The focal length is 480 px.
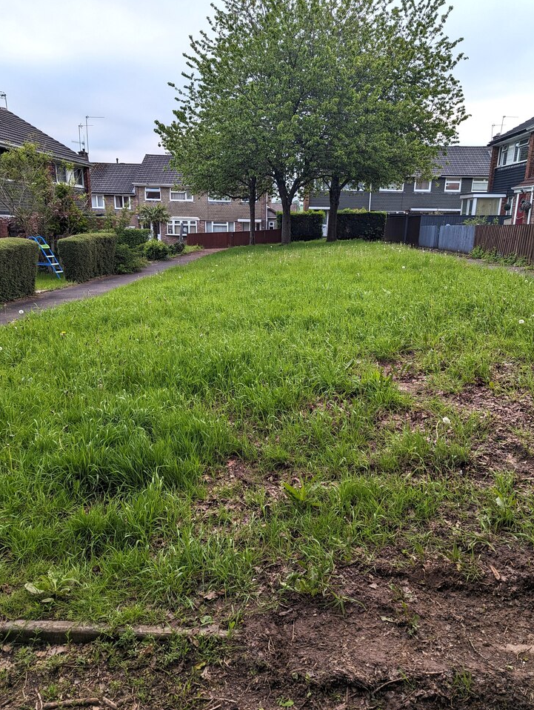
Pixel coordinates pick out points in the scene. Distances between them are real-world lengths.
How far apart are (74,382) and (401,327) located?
130 inches

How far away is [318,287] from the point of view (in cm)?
776

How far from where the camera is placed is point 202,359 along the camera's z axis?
14.9 ft

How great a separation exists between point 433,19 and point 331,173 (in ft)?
30.6

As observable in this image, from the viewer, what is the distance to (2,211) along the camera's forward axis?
22.0 metres

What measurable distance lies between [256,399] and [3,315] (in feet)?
24.5

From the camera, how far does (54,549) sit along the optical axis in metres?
2.46

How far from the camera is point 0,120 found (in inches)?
984

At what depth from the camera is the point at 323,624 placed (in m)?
2.06

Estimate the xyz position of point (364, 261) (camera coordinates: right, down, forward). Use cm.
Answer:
(216, -207, 1056)

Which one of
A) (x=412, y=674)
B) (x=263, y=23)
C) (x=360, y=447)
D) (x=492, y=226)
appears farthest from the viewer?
(x=263, y=23)

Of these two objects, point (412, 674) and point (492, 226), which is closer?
point (412, 674)

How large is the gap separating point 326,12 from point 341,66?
10.8 ft

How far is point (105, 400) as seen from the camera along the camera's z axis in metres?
3.76

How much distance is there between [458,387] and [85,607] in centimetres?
298

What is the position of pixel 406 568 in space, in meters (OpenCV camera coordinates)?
(0.67, 1.02, 2.30)

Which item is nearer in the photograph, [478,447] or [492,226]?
[478,447]

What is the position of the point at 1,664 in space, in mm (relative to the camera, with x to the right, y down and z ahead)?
(-1078, 1254, 1960)

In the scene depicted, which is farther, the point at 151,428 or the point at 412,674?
the point at 151,428

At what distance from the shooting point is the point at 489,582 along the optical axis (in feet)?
7.28

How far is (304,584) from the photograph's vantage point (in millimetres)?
2199

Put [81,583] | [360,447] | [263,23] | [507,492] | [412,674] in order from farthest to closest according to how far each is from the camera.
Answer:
[263,23], [360,447], [507,492], [81,583], [412,674]

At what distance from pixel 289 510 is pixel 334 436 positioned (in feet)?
2.47
